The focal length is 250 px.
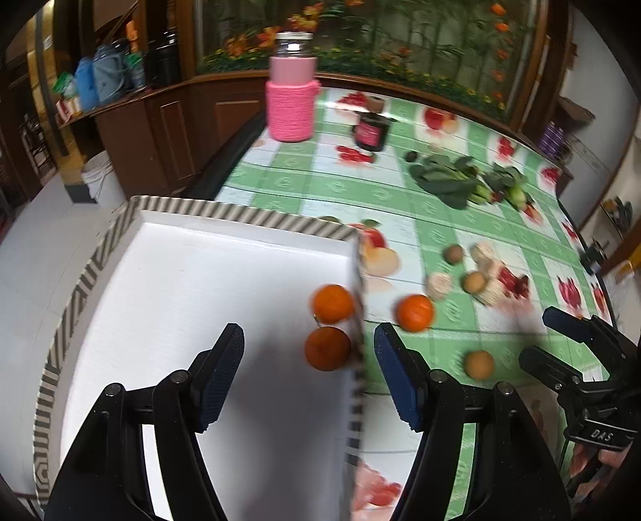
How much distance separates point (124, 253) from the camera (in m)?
0.19

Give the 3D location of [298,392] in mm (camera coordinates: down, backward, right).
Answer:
(88, -152, -7)

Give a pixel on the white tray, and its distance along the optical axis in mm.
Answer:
(200, 289), 189 mm

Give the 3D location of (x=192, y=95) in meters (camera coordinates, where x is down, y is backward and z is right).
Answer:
(-0.856, -0.943, -0.594)

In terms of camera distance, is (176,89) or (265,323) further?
(176,89)

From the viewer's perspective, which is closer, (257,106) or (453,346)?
(453,346)

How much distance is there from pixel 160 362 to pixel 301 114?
0.36 metres

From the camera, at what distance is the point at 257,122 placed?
1.334ft

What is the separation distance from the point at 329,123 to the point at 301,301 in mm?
397

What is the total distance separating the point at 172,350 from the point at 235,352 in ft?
0.29

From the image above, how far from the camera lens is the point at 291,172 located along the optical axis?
0.32 m

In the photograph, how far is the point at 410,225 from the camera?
0.27 metres

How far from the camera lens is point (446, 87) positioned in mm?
881

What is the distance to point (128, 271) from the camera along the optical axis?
0.603ft

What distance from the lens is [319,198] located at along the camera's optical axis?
284 millimetres

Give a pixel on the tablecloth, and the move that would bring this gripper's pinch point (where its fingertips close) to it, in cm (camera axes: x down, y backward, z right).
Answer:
(441,225), offset (-8.2, -14.5, 16.6)

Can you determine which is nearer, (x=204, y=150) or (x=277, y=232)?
(x=277, y=232)

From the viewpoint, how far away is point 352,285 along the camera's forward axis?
0.19m

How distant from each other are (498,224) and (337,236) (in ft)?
0.91
